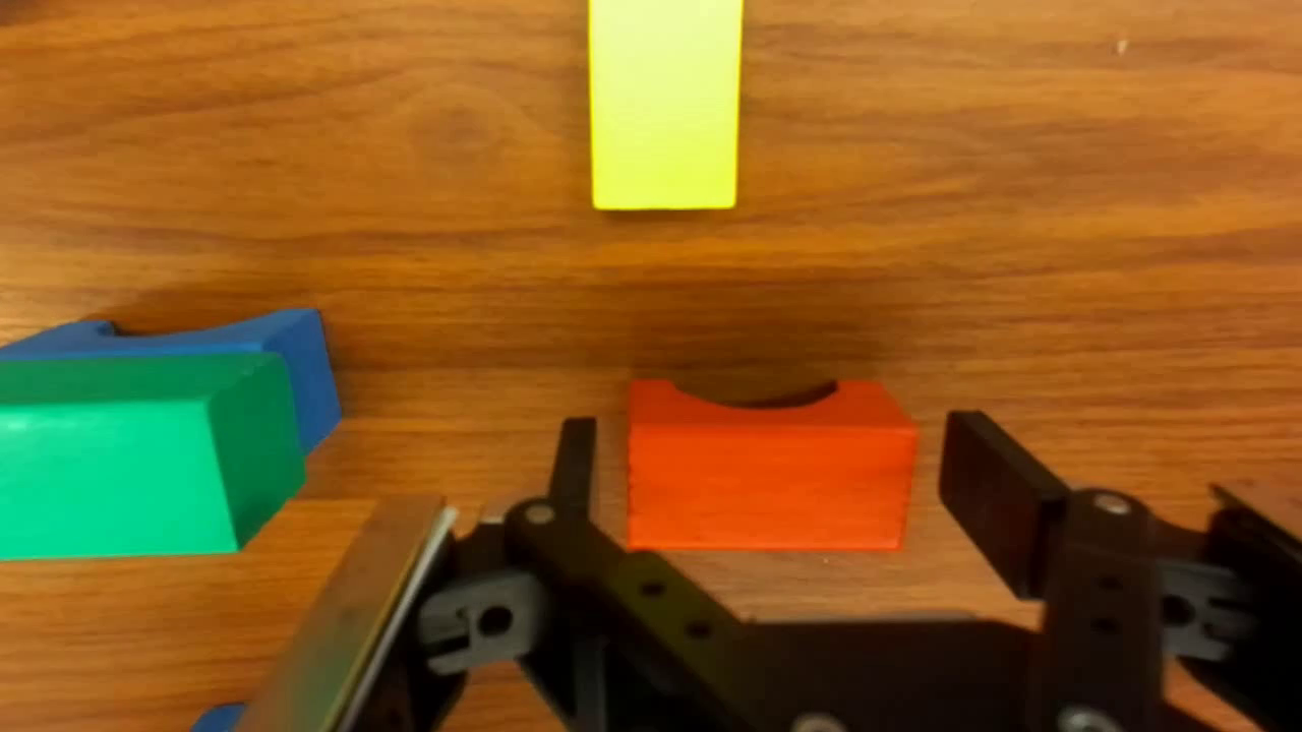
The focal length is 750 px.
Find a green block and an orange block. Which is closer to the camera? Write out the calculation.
Green block: at (151, 455), depth ≈ 12.5 cm
Orange block: at (753, 479), depth ≈ 16.0 cm
Depths: 12.5 < 16.0
Closer to the camera: green block
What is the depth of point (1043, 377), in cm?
19.0
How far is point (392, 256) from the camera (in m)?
0.180
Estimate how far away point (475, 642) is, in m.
0.115
